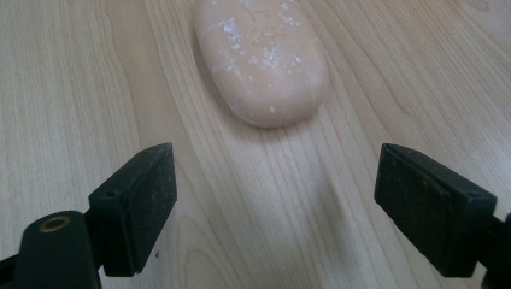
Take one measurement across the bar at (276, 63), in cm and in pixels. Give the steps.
True span ≈ 5.7 cm
Edges: (206, 63), (326, 63)
Span in pixels = 326 − 206 = 120 px
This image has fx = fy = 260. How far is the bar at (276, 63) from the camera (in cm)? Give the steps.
Depth = focal length × true span ÷ span in pixels = 260 × 5.7 ÷ 120 = 12.3 cm
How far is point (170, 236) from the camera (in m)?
0.117
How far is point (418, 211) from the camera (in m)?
0.075
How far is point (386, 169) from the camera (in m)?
0.088
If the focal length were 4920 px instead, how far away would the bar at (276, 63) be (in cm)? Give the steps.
Depth = focal length × true span ÷ span in pixels = 4920 × 5.7 ÷ 120 = 233.7 cm
